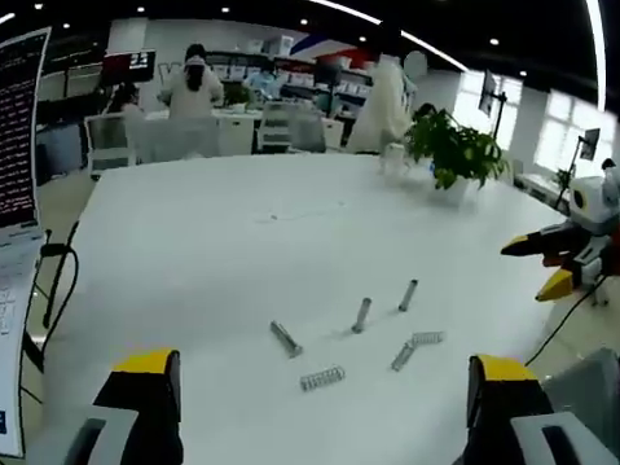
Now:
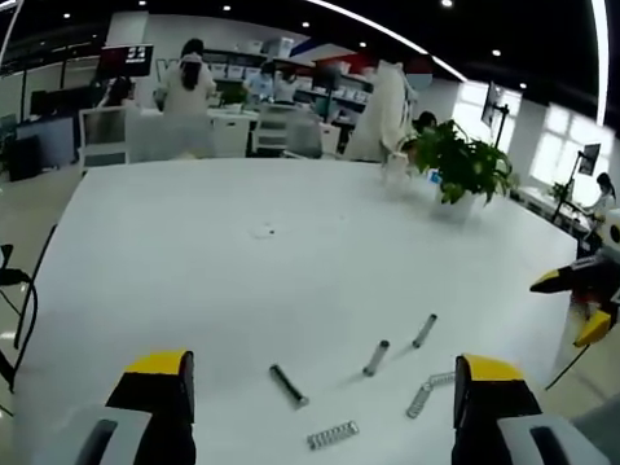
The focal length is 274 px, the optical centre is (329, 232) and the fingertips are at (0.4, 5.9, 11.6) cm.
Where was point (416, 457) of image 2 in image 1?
[397, 404]
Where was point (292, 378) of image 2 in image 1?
[288, 331]
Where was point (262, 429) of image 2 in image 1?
[260, 371]
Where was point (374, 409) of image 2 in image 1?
[360, 360]
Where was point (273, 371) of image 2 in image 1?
[272, 326]
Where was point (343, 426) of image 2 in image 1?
[332, 371]
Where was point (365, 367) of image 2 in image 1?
[354, 325]
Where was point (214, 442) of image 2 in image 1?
[217, 382]
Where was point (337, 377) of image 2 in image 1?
[328, 331]
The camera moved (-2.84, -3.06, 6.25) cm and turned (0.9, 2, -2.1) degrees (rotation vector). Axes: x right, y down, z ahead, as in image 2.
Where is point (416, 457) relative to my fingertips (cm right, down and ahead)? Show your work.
In image 1: (397, 404)
Lens distortion: too large to triangulate
Depth by eye ~ 20.5 cm
Right of the camera ~ 9.1 cm
Down from the camera ~ 23.8 cm
Offset = (right, down, depth) - fingertips = (9.1, 23.8, 20.5) - (0.4, 5.9, 11.6) = (8.7, 17.9, 8.9) cm
Between the fingers? no
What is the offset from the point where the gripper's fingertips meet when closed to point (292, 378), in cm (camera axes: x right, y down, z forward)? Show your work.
In image 1: (288, 331)
Lens distortion: too large to triangulate
Depth by eye ~ 28.1 cm
Right of the camera ~ -4.3 cm
Down from the camera ~ 16.8 cm
Offset = (right, down, depth) - fingertips = (-4.3, 16.8, 28.1) - (0.4, 5.9, 11.6) = (-4.7, 10.9, 16.5) cm
Between the fingers? no
